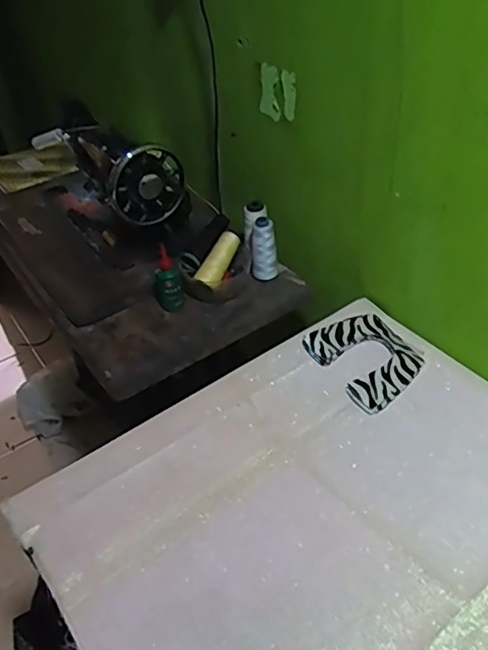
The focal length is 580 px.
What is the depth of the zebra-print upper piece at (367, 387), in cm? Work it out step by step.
Edge pixels: (312, 330), (388, 405)
Actual size ≈ 15.5 cm
Apparent size = √((388 − 312)² + (405 − 330)²) = 107 px
Distance from the camera = focal length × actual size / apparent size = 580 × 15.5 / 107 = 84.0 cm
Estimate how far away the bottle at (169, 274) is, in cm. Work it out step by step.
Edge pixels: (160, 244), (175, 312)
Actual size ≈ 11.4 cm
Apparent size = √((175 − 160)² + (312 − 244)²) = 70 px
Distance from the camera = focal length × actual size / apparent size = 580 × 11.4 / 70 = 94.5 cm
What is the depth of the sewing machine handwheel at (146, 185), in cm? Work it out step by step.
Edge pixels: (146, 144), (146, 226)
Actual size ≈ 13.7 cm
Apparent size = 226 − 144 = 82 px
Distance from the camera = focal length × actual size / apparent size = 580 × 13.7 / 82 = 96.9 cm
